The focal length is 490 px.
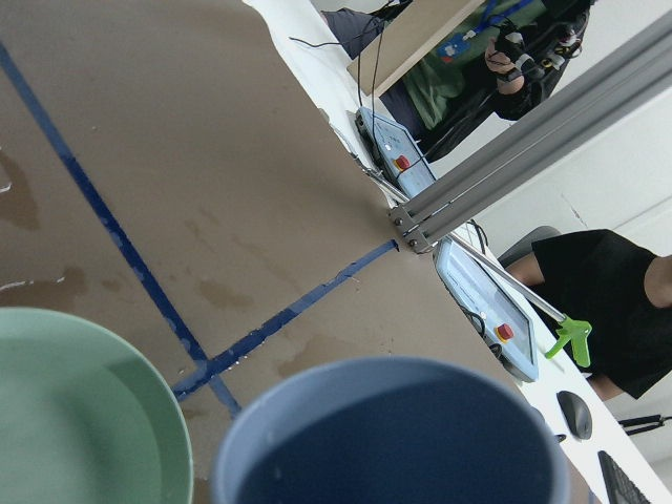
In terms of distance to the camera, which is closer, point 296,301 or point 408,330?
point 296,301

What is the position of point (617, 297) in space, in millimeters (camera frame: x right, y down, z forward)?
(798, 135, 1380)

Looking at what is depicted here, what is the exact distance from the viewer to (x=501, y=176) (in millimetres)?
547

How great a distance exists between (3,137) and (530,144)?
473mm

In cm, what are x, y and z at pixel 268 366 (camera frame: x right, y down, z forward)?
(-4.6, 7.8, 32.4)

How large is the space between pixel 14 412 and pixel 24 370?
0.017 meters

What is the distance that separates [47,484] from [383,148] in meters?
0.887

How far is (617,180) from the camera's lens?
2225mm

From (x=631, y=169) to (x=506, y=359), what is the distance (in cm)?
175.4

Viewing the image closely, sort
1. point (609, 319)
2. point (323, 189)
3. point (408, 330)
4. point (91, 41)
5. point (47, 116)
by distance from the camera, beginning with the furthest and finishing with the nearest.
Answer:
point (609, 319), point (323, 189), point (408, 330), point (91, 41), point (47, 116)

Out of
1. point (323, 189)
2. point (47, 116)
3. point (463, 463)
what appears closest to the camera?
point (463, 463)

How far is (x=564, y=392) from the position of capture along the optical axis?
40.64 inches

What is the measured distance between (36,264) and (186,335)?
8.9cm

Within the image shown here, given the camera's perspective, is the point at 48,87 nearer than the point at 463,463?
No

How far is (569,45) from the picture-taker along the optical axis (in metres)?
1.118

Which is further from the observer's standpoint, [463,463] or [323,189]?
[323,189]

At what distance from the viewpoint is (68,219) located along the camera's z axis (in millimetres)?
274

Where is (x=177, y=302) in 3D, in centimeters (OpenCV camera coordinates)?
(-9.8, 3.2, 29.9)

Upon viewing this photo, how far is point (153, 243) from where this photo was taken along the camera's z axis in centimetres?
31.1

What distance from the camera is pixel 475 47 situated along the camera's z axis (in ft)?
4.762

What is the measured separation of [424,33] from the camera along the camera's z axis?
45.37 inches

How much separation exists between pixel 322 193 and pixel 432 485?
0.377 m

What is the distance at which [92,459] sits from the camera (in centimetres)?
20.5
